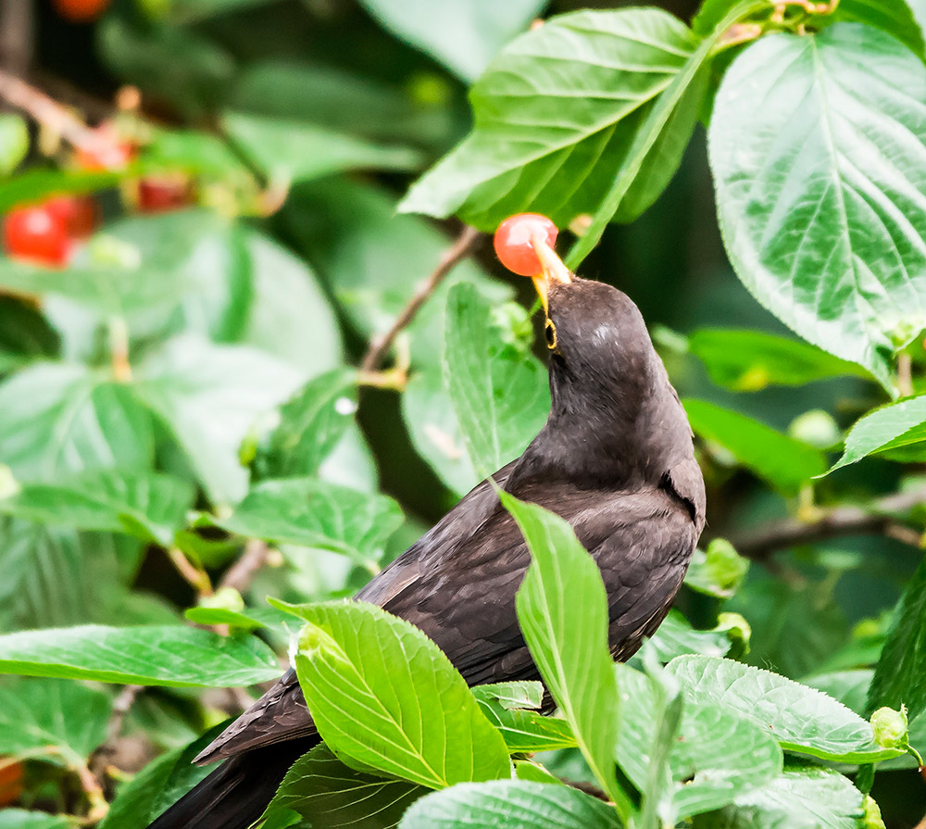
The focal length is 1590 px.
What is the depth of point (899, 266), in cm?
39.8
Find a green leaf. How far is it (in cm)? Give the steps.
Location: (569, 636)
Edge pixels: (535, 506), (621, 814)
Apparent size = √((621 − 535)² + (814 − 506)²) = 320 px
Physical size ≈ 6.4 cm
Depth = focal length × physical size ÷ apparent size = 1590 × 6.4 ÷ 320 = 31.8 cm
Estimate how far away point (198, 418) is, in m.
0.577
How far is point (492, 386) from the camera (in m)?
0.458
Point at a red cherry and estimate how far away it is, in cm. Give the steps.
Location: (523, 242)
Edge pixels: (508, 270), (539, 214)
Apparent size = √((539 − 508)² + (270 − 214)²) = 64 px
Physical size ≈ 1.7 cm
Depth = focal length × physical size ÷ apparent size = 1590 × 1.7 ÷ 64 = 42.2 cm
